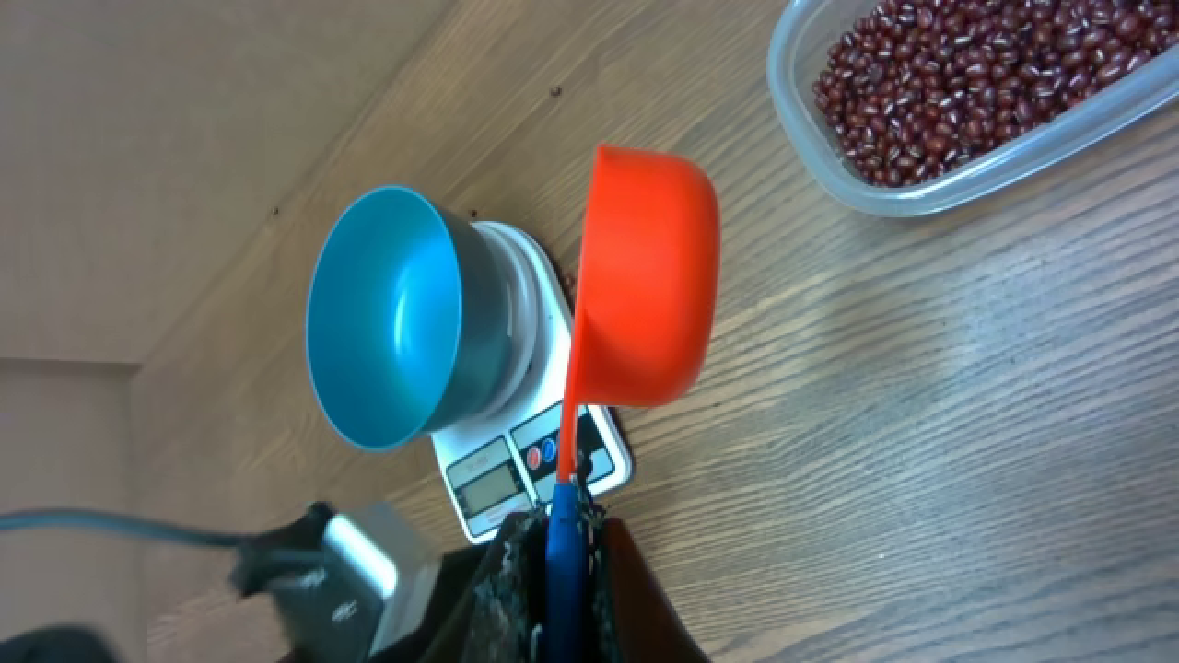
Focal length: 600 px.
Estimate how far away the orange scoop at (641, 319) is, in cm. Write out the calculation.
Physical size ≈ 2.7 cm
Edge pixels: (575, 312), (709, 328)
Size in pixels = √((709 − 575)² + (328 − 312)²) = 135 px
Depth = focal length × physical size ÷ size in pixels = 600 × 2.7 ÷ 135 = 12.0 cm
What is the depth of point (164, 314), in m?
0.812
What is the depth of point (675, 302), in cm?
11.5
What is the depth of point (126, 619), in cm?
82.8
